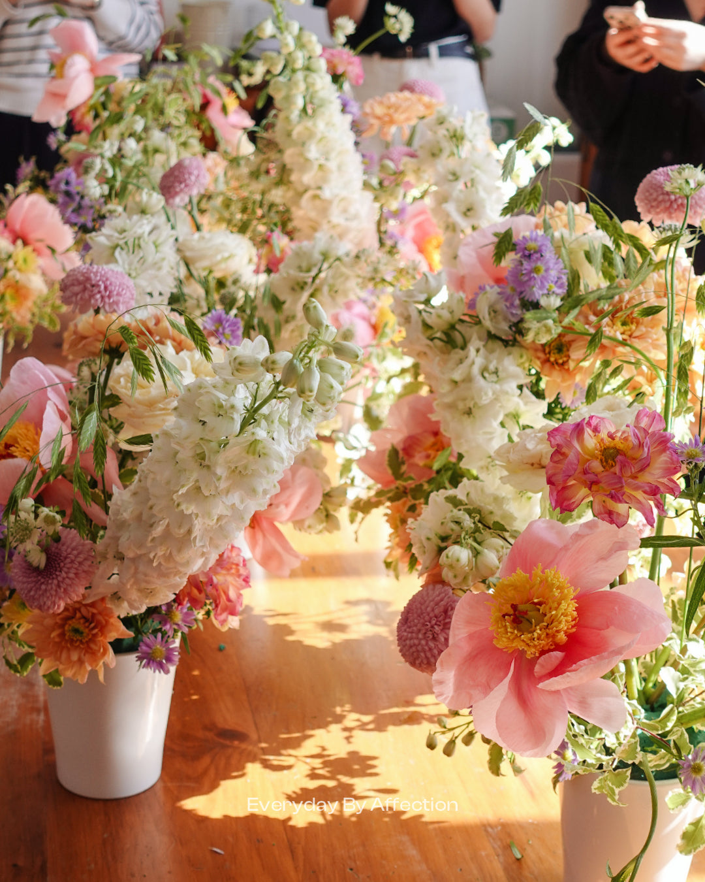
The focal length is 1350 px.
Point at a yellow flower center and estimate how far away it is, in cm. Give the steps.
Pixel: (533, 611)
Edges: (495, 643), (568, 582)
Size in pixels = sqrt((568 - 495)^2 + (643 - 582)^2) = 95 px
Real size: about 6.0 cm
Depth = focal length * real size / size in pixels = 1350 * 6.0 / 95 = 85.3 cm
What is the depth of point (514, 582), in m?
0.851
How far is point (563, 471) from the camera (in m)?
0.837
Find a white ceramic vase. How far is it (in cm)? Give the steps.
Pixel: (111, 730)
Edges: (81, 796), (134, 653)
Size in pixels = sqrt((134 - 81)^2 + (796 - 653)^2) = 153 px
Real size: about 12.9 cm
Depth = focal length * real size / size in pixels = 1350 * 12.9 / 153 = 113.8 cm
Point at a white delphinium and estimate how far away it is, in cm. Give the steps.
Pixel: (215, 466)
Edges: (96, 596), (329, 326)
Size in pixels = sqrt((329 - 96)^2 + (596 - 326)^2) = 357 px
Real size: about 21.9 cm
Depth = focal length * real size / size in pixels = 1350 * 21.9 / 357 = 82.8 cm
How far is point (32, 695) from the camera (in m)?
1.298
